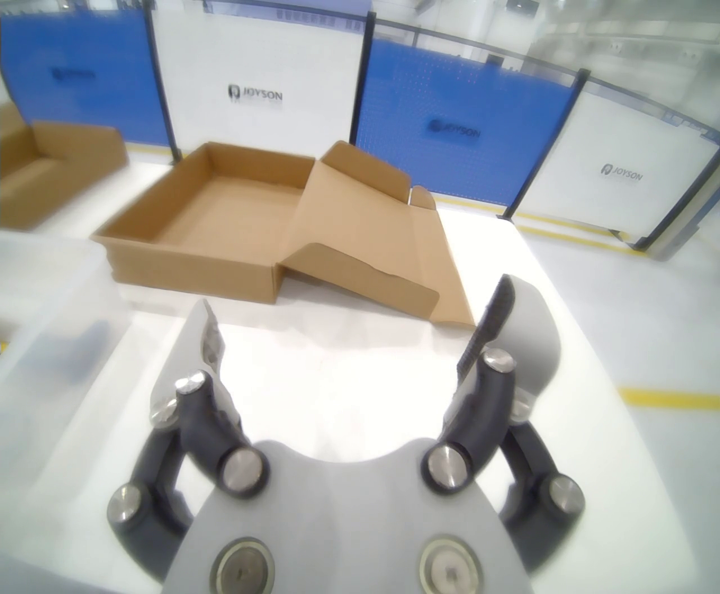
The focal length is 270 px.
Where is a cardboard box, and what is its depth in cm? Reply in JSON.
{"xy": [233, 217], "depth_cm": 45.7}
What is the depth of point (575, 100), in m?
1.842
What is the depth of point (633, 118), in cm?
185.6
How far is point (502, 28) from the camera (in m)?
1.628
